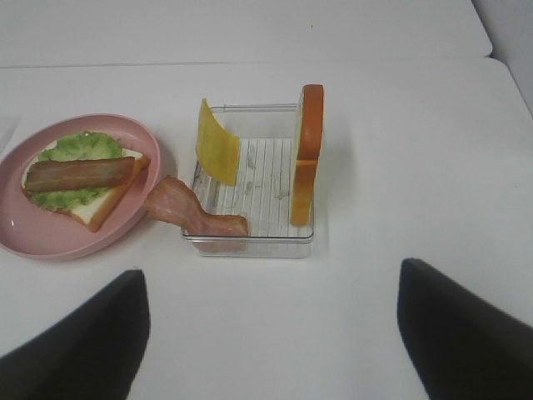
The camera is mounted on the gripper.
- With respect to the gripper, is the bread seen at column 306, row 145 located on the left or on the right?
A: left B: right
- B: right
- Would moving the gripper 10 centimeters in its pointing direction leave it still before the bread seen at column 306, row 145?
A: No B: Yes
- B: Yes
